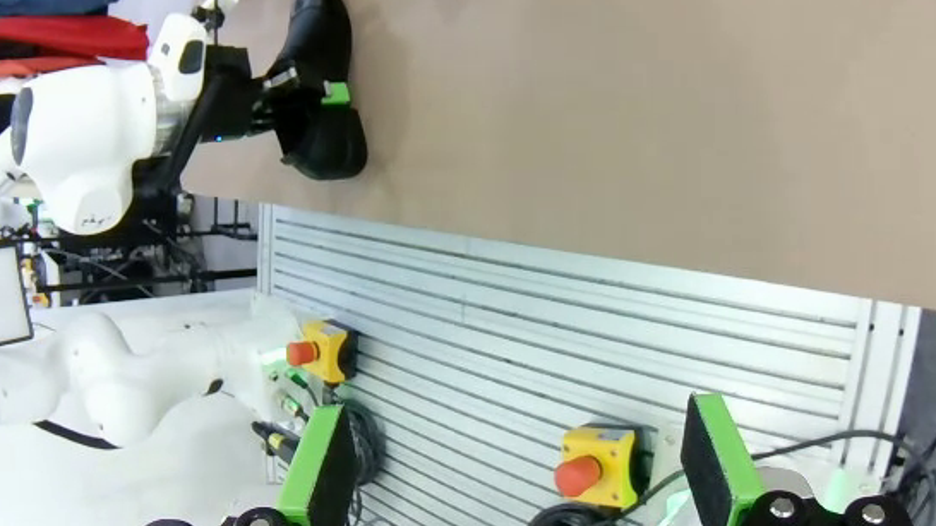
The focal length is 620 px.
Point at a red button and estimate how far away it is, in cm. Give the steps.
Pixel: (575, 473)
Edges: (557, 488), (597, 461)
Apparent size = sqrt((597 - 557)**2 + (488 - 461)**2) = 48 px
True size ~ 4.9 cm
Depth = focal length * true size / apparent size = 620 * 4.9 / 48 = 63.3 cm
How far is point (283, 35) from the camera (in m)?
0.795
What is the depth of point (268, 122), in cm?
61.5
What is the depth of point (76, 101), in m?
0.430
